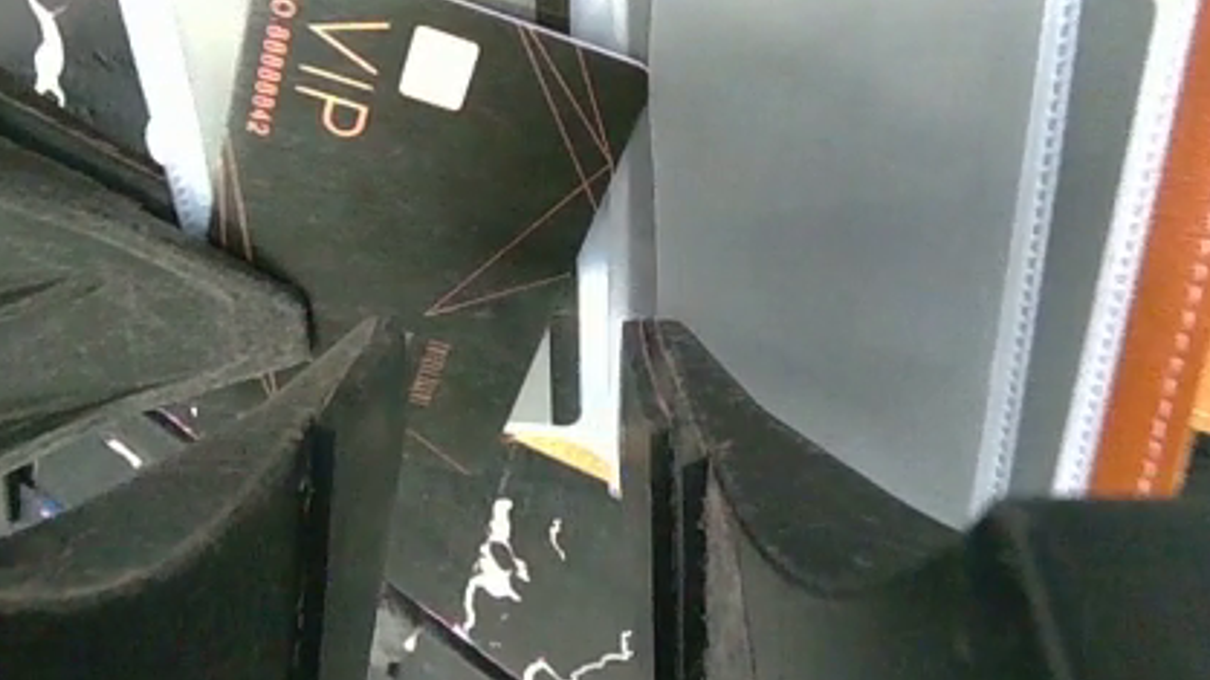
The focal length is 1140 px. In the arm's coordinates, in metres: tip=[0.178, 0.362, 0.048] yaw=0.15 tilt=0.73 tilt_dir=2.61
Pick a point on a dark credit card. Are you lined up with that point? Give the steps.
Dark credit card: at (412, 186)
Spot straight below the gripper: (607, 266)
Gap right in the picture ≈ -0.026 m
Gap up in the picture ≈ 0.011 m
Picture right, in the arm's axes = (cos(yaw), sin(yaw)) = (cos(0.15), sin(0.15)) = (0.989, 0.149)
Picture up, in the arm's axes = (-sin(yaw), cos(yaw)) = (-0.149, 0.989)
Move = gap right × picture right + gap up × picture up = -0.026 × (0.989, 0.149) + 0.011 × (-0.149, 0.989) = (-0.027, 0.007) m
Target = tip + move = (0.178, 0.362) + (-0.027, 0.007) = (0.151, 0.369) m
Length of the move = √((-0.027)² + 0.007²) = 0.028 m
Lined up (within 0.02 m)? 0.028 ≥ 0.02, so no
